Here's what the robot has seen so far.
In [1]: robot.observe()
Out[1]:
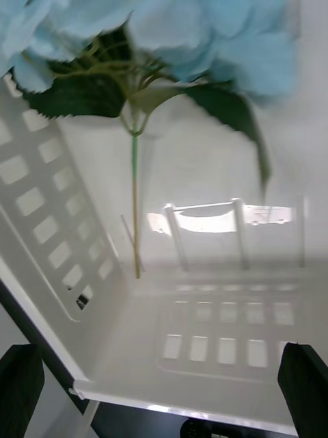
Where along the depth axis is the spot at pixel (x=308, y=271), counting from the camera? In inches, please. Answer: 9.4
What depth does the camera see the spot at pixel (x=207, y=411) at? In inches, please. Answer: 8.0
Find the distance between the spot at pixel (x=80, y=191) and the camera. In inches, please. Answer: 9.7
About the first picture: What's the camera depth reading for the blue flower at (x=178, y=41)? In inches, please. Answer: 4.5
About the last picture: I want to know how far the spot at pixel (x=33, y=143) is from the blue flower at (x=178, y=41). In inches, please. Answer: 5.4
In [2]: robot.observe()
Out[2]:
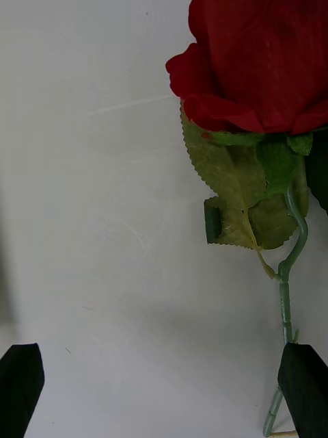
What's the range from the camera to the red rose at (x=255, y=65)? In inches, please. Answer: 3.3
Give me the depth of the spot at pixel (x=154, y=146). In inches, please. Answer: 6.2
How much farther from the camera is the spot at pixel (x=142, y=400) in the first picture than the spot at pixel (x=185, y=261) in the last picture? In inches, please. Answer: 1.5
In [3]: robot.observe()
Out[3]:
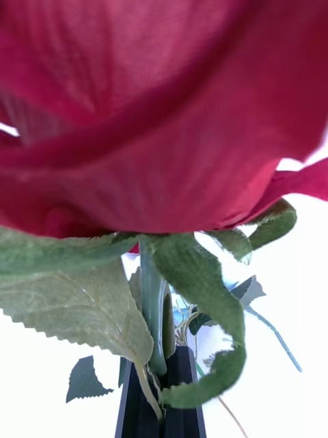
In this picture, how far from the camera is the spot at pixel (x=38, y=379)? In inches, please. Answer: 10.0
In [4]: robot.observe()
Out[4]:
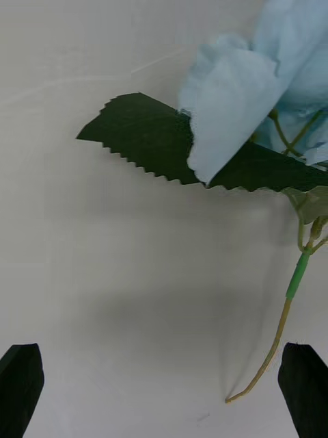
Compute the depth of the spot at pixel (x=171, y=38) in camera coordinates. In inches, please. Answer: 4.8
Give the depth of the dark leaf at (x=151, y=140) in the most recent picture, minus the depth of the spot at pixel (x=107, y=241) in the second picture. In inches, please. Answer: -3.7
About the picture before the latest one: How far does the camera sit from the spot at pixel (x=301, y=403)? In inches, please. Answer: 13.3
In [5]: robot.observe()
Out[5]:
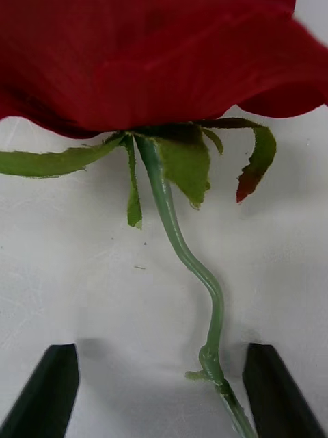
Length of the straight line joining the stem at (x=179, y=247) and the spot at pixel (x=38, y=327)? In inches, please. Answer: 2.7
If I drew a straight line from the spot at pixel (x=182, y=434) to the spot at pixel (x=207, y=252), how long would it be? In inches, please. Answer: 3.1
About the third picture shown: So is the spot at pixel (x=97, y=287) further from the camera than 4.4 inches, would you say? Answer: No
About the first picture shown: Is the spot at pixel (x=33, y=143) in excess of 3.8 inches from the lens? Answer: Yes
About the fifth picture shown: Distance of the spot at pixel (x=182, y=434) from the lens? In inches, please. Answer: 4.4
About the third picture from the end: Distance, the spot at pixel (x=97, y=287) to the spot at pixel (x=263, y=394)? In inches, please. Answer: 13.6
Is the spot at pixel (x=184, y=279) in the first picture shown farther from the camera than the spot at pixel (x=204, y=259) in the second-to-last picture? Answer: Yes
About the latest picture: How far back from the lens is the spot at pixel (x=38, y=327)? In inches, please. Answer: 4.4
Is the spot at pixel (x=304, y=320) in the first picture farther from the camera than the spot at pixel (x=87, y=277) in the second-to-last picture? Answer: Yes
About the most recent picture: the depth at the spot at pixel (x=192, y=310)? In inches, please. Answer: 4.1
